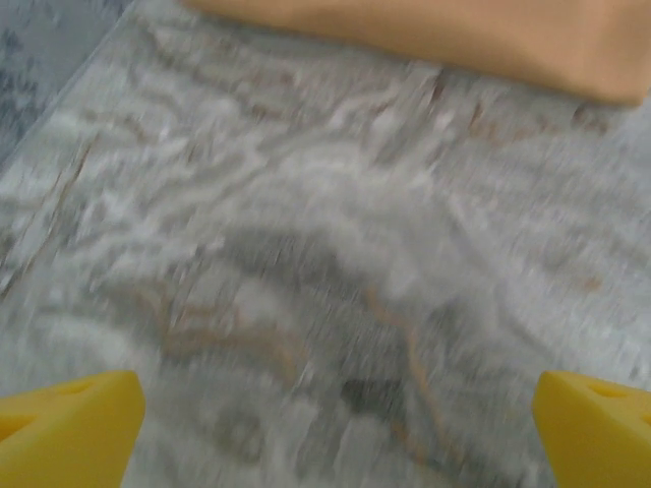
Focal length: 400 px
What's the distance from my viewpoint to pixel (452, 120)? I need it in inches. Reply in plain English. The z-distance from the camera to pixel (452, 120) is 6.8 inches.
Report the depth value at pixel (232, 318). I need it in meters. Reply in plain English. Measured from the camera, pixel (232, 318) is 0.145 meters away.
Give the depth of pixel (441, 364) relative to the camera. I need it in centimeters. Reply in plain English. In this image, the depth of pixel (441, 364) is roughly 13.4 centimeters.
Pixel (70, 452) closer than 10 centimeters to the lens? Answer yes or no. Yes
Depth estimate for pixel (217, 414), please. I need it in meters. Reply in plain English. The distance from the camera to pixel (217, 414) is 0.132 meters.
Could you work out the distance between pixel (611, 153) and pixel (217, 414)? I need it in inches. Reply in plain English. As the crow flies, pixel (611, 153) to pixel (217, 414) is 7.1 inches.
